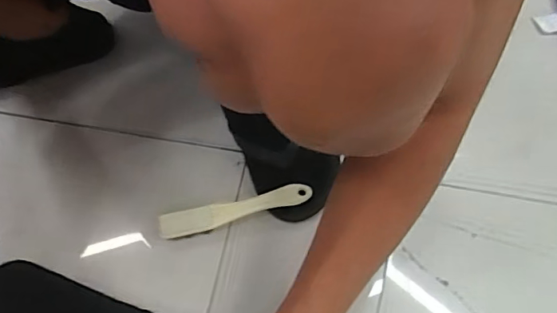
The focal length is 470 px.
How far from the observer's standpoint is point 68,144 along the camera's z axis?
580 mm

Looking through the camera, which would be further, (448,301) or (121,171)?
(121,171)

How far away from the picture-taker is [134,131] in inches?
23.39

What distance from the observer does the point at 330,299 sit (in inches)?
15.01

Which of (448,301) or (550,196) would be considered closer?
(448,301)

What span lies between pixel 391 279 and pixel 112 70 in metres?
0.44

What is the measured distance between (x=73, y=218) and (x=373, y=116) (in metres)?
0.45

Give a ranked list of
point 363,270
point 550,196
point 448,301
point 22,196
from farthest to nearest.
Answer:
point 550,196
point 22,196
point 448,301
point 363,270

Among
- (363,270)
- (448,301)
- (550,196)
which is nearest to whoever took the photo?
(363,270)

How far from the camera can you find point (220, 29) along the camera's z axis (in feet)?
0.67

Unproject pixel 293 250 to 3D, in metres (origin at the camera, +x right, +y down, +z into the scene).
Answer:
(0.016, 0.100, 0.502)

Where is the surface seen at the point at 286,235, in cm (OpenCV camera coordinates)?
(0.9, 8.6, 51.4)

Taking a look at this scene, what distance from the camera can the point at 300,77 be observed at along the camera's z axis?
176 mm

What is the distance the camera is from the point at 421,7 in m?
0.16

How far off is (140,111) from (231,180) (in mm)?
155

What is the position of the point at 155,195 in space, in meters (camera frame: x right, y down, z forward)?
(-0.143, 0.045, 0.548)

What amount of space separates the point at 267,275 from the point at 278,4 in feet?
1.22

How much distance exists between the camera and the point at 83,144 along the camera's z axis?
1.908 feet

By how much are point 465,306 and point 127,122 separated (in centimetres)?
44.8

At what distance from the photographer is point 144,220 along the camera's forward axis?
20.81 inches

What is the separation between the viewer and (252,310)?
46.9 cm

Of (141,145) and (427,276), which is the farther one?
(141,145)

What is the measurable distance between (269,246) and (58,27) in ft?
1.18
